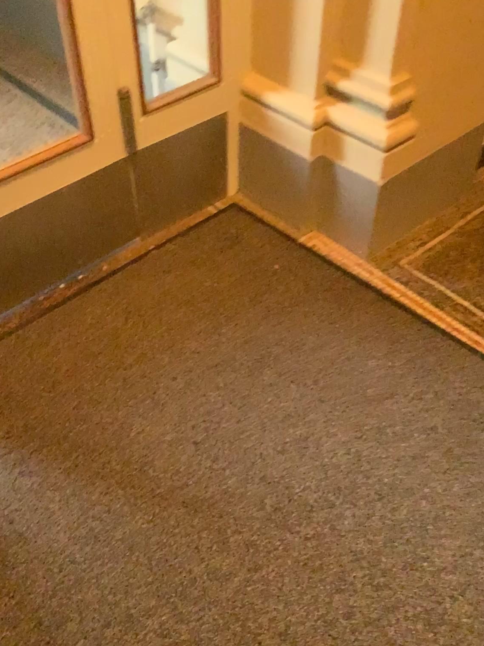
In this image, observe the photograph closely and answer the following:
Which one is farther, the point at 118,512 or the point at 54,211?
the point at 54,211

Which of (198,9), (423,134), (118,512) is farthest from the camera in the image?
(198,9)

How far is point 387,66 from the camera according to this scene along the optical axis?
179 cm

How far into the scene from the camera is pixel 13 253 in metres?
1.86

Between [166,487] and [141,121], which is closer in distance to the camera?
[166,487]

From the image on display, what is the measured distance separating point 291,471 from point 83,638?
0.57 metres

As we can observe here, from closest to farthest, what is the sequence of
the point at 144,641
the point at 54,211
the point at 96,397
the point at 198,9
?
1. the point at 144,641
2. the point at 96,397
3. the point at 54,211
4. the point at 198,9

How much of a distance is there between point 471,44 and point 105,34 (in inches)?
40.5

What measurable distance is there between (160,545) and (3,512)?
14.2 inches

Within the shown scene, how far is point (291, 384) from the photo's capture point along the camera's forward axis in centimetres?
179

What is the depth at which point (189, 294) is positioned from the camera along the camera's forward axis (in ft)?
6.64

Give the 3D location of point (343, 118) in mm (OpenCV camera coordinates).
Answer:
(288, -583, 1934)

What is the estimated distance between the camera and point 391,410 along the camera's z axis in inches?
68.2

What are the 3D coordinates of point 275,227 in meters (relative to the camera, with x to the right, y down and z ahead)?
(0.11, -0.32, 2.27)

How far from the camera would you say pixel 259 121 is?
2080 millimetres

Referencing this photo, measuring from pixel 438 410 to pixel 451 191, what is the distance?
0.97 meters

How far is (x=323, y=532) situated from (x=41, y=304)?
104cm

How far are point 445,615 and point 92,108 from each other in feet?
4.79

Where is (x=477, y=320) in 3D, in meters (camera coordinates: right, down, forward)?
(0.67, -0.01, 1.95)

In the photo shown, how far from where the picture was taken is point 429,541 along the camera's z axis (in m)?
1.48

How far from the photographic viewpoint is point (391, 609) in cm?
137

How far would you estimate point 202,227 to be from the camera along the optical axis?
2.26m
